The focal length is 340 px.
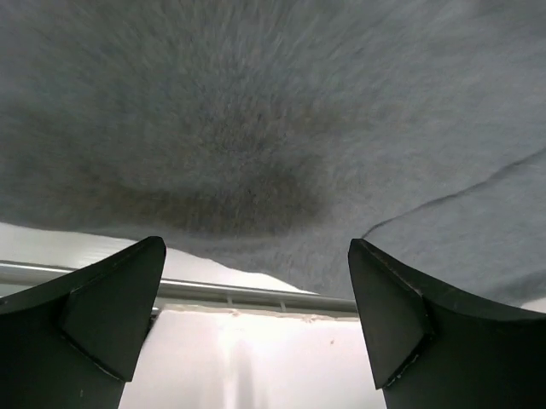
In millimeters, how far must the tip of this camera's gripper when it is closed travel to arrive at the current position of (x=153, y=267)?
45

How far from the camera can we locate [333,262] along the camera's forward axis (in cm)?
25.3

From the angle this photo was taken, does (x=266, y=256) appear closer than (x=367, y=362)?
Yes

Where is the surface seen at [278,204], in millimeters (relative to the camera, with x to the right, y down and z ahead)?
(5, -2, 195)

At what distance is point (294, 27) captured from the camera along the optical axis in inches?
4.92

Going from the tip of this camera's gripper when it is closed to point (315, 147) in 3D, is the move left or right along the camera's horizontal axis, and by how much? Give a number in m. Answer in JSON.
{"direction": "right", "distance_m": 0.029}

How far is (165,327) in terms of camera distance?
27.3 centimetres

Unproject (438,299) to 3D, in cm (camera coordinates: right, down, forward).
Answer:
(4.0, 2.1, 7.7)

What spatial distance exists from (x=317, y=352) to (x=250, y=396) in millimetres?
138

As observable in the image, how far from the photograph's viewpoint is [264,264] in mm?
238

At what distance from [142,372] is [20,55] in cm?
31.0

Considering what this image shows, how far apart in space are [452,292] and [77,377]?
0.098 metres

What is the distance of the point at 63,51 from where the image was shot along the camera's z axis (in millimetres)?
116

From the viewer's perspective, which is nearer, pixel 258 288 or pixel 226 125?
pixel 226 125

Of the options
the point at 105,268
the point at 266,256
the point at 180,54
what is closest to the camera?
the point at 105,268

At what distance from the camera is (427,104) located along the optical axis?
16.1cm

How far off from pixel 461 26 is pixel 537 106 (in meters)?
0.077

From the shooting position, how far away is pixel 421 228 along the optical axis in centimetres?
24.0

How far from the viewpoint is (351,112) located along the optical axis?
0.157m

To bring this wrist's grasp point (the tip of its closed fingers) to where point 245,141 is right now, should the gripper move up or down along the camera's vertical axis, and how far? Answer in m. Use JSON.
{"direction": "up", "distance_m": 0.049}

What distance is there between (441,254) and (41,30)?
11.42 inches

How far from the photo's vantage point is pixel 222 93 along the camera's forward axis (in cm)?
13.9

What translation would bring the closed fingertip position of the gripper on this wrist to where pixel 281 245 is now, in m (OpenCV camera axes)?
(0.013, 0.008, 0.076)

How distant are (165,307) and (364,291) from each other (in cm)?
17.8

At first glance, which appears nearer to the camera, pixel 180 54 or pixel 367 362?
pixel 180 54

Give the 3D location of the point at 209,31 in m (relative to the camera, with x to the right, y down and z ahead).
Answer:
(-0.022, -0.066, 0.121)

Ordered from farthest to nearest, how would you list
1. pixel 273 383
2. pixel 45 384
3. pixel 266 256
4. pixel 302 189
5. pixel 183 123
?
pixel 273 383 > pixel 266 256 > pixel 302 189 > pixel 183 123 > pixel 45 384
